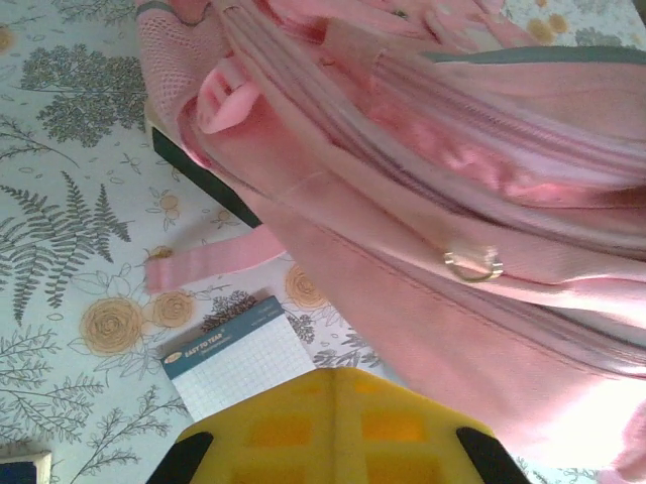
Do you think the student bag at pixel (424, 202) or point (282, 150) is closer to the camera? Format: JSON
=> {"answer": "student bag at pixel (424, 202)"}
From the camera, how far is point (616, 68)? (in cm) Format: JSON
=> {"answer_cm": 14.3}
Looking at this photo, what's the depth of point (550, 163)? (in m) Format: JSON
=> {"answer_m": 0.119}
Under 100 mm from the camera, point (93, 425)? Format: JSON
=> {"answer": false}
